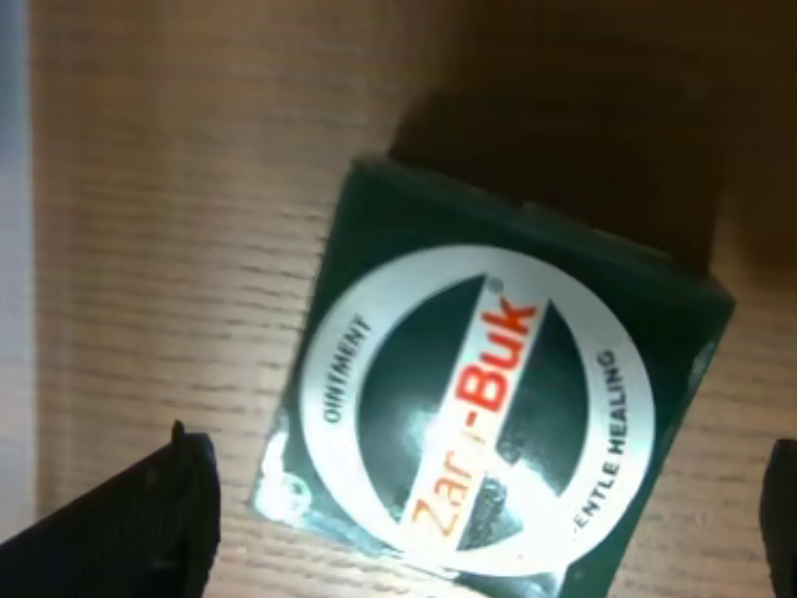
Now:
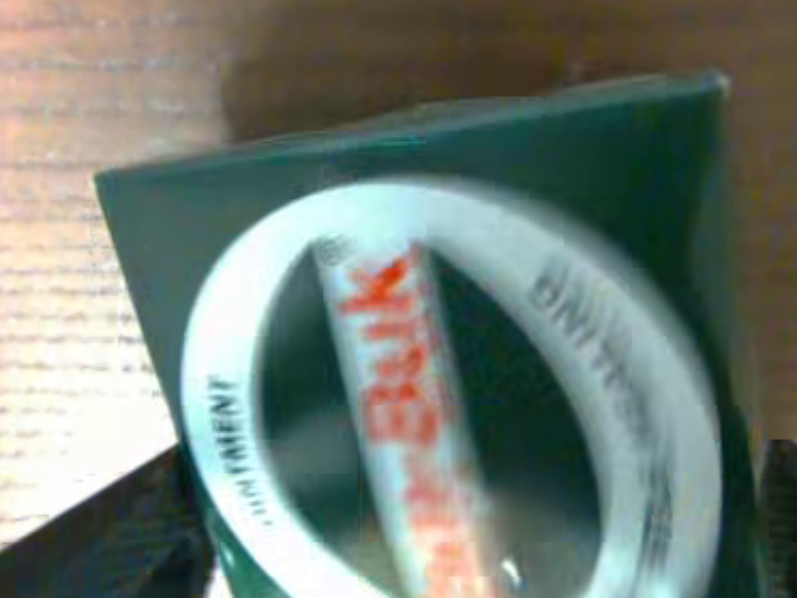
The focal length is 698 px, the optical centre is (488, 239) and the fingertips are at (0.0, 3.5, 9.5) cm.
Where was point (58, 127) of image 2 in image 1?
[303, 93]
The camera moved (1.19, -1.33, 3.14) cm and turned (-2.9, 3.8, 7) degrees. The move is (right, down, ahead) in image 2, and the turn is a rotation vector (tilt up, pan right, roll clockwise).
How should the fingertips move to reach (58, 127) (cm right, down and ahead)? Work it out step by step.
In image 1: (303, 93)
Lens distortion: small
Without the rotation = (303, 93) rotated by (2.9, -3.8, -7) degrees = (231, 80)
Disparity in x = 231 − 58 = 173 px
Pixels from centre = 231 − 488 = -257 px
Depth = (focal length × move right − pixels from centre × move ahead) / disparity = (698 × 1.19 − (-257) × 3.14) / 173 = (830.62 − (-806.98)) / 173 = 1637.6 / 173 = 9.5 cm
Right of the camera = (x − centre x) × depth / focal length = (58 − 488) × 9.5 / 698 = -5.9 cm
Down from the camera = (y − centre y) × depth / focal length = (127 − 239) × 9.5 / 698 = -1.5 cm
From the fingertips = (right, down, depth) − fingertips = (-5.9, -1.5, 9.5) − (0.0, 3.5, 9.5) = (-5.9, -5.0, 0.0) cm
Between the fingers? no
